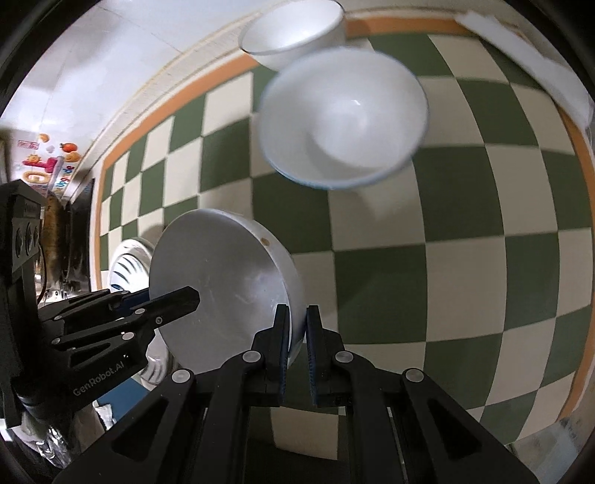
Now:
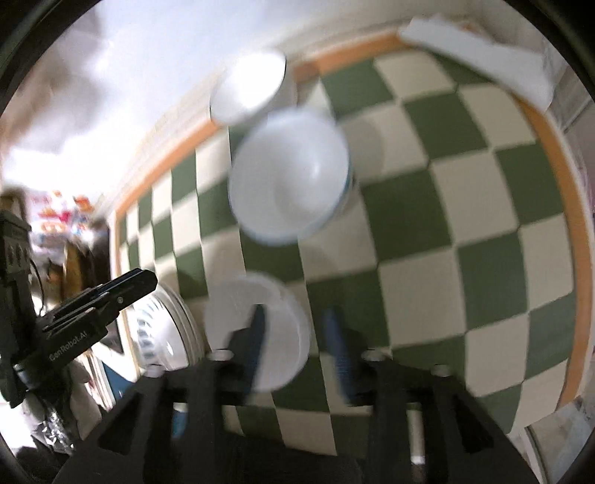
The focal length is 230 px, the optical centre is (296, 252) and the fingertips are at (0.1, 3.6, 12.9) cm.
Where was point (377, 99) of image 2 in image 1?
[430, 72]
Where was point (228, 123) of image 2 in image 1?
[259, 61]
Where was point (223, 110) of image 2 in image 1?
[255, 47]
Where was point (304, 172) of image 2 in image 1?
[349, 122]
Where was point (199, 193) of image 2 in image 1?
[203, 141]
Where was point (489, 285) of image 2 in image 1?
[529, 285]
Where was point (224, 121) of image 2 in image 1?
[255, 57]
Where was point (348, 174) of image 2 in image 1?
[423, 121]
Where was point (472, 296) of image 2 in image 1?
[513, 293]
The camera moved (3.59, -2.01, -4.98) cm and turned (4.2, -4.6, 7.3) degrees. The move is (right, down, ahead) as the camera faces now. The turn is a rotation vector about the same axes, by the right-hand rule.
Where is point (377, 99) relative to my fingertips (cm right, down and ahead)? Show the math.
Match in image 1: (430, 72)
Lens distortion: too large to triangulate
Depth ≈ 19.6 cm
Right of the camera ≈ 8.7 cm
Down from the camera ≈ -16.5 cm
Offset = (right, down, depth) − fingertips = (8.7, -16.5, 19.6) − (0.1, 3.6, 12.9) = (8.6, -20.1, 6.7) cm
Between the fingers? no
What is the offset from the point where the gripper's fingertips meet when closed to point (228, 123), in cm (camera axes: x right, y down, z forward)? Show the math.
Match in image 1: (259, 61)
Lens distortion: too large to triangulate
Depth ≈ 21.2 cm
Right of the camera ≈ -7.3 cm
Down from the camera ≈ -13.8 cm
Offset = (right, down, depth) − fingertips = (-7.3, -13.8, 21.2) − (0.1, 3.6, 12.9) = (-7.4, -17.4, 8.3) cm
Between the fingers? no
